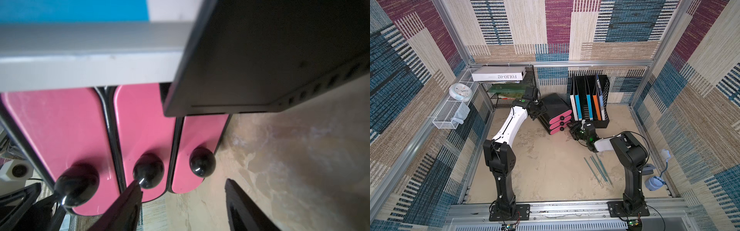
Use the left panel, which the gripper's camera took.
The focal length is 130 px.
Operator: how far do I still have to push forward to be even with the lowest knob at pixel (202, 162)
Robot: Close to 1.7 inches.
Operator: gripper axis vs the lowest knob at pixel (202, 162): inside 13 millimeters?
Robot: No
